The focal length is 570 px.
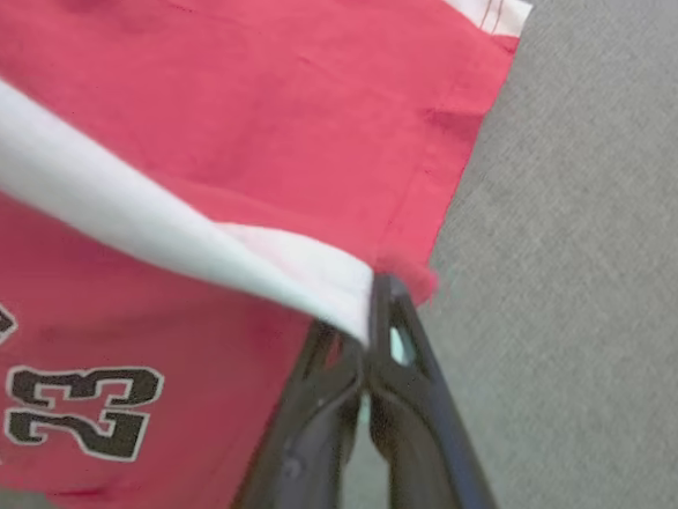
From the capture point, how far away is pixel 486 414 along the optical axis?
0.22m

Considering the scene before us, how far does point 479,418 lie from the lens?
0.22 metres

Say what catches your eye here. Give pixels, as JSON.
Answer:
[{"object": "shorts", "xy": [22, 128]}]

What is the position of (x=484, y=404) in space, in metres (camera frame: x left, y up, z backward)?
(-0.058, -0.059, -0.225)

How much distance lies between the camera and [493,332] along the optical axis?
233 millimetres

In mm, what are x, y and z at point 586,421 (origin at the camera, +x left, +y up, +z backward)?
(-103, -70, -235)

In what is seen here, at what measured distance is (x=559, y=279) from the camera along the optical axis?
247 millimetres

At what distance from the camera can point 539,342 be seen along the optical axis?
0.24 metres

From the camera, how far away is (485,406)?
0.737 ft

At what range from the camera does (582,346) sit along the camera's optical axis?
0.24 metres

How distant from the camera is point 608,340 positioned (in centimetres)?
24.8
